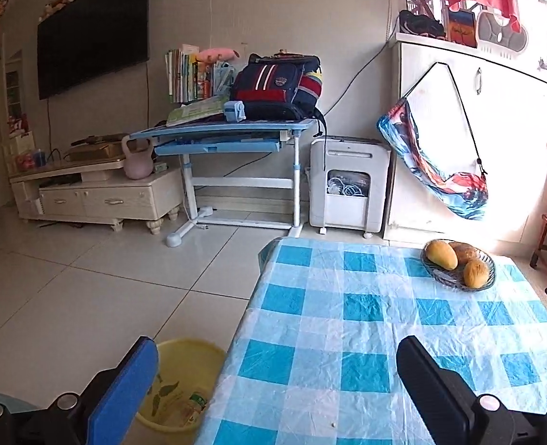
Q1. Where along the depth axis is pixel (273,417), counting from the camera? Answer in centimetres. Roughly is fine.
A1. Approximately 24 centimetres.

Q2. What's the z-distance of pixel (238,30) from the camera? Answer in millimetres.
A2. Roughly 1363 millimetres.

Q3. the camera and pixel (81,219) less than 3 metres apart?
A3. Yes.

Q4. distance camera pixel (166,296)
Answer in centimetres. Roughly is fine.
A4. Approximately 109 centimetres.

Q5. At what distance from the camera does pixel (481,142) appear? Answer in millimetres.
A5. About 1083 millimetres from the camera.

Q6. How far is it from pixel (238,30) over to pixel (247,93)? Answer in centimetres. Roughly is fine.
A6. About 62 centimetres apart.

